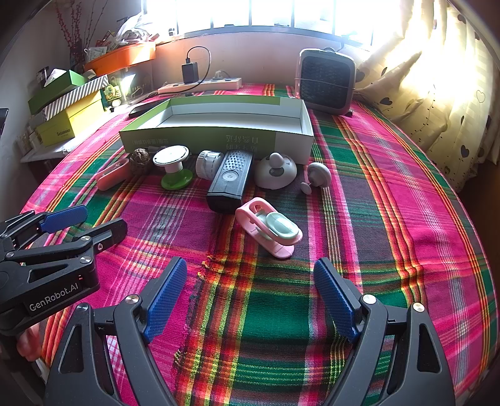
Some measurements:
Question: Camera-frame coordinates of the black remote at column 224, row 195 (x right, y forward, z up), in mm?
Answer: (-17, 135, 10)

